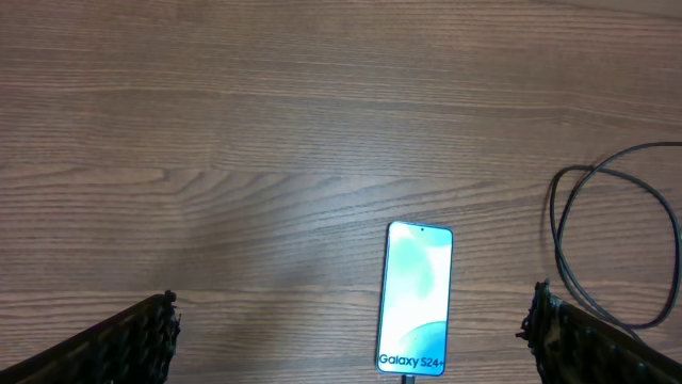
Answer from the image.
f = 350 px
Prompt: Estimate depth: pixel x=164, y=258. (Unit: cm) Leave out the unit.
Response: 34.7

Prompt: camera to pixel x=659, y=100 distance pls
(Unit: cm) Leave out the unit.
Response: 47.9

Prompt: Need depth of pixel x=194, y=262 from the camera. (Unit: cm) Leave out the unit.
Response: 35.1

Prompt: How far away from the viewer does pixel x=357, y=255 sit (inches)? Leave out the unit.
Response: 14.9

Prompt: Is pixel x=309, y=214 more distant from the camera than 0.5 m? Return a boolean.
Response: False

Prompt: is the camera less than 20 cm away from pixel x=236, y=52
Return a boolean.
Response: False

